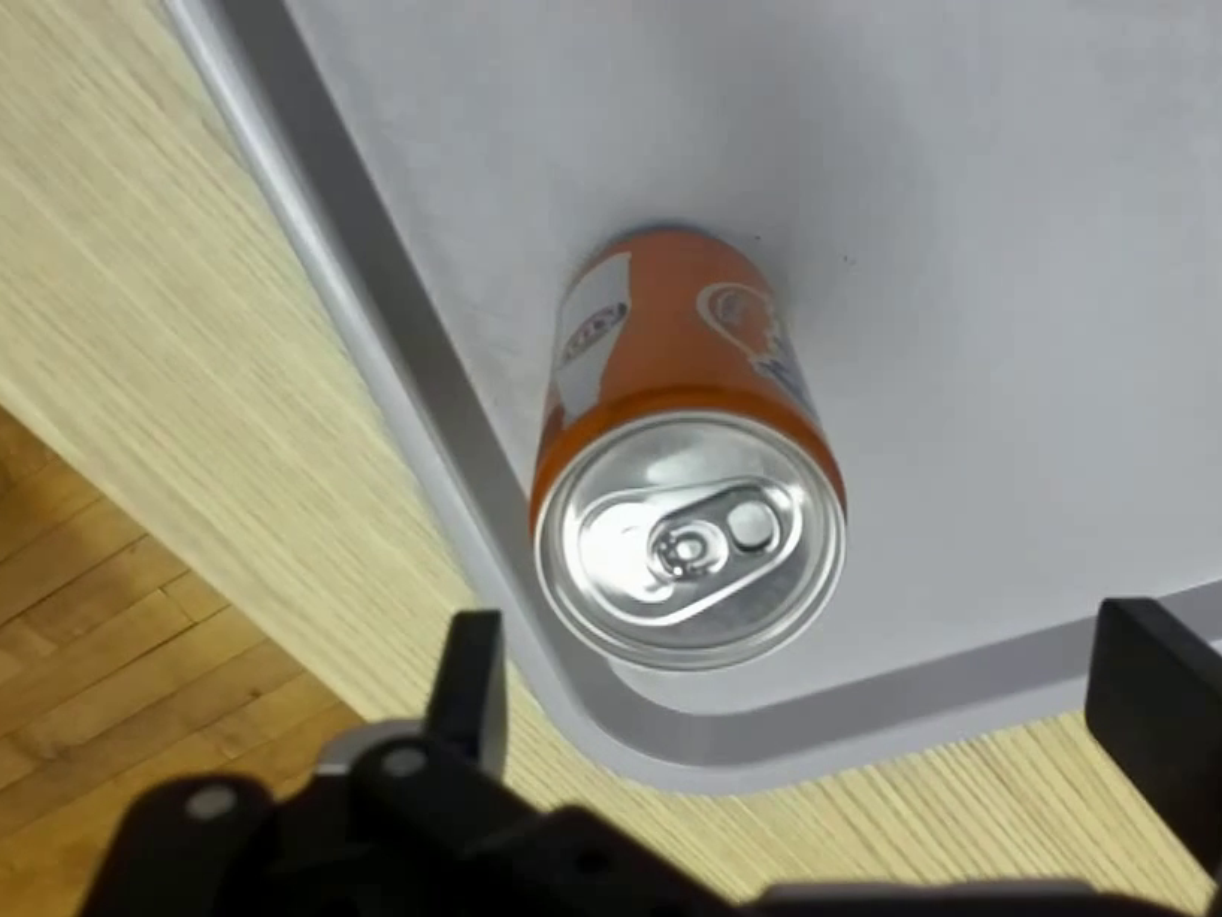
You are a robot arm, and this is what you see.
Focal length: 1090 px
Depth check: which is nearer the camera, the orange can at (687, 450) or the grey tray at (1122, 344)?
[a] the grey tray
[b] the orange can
b
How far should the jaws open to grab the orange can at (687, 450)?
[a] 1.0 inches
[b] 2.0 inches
b
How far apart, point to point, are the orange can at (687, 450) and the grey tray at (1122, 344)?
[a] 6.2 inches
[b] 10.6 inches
a
